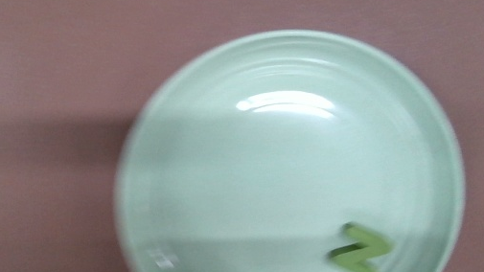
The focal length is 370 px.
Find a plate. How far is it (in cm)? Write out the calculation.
Position in the image: (288, 136)
Edge pixels: (123, 249), (455, 138)
Size in pixels = sqrt((455 - 123)^2 + (249 - 138)^2) = 350 px
Physical size ≈ 20.2 cm
Depth = focal length * physical size / size in pixels = 370 * 20.2 / 350 = 21.4 cm
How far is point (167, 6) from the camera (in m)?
0.215
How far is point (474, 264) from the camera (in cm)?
24.2
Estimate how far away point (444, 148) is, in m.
0.211
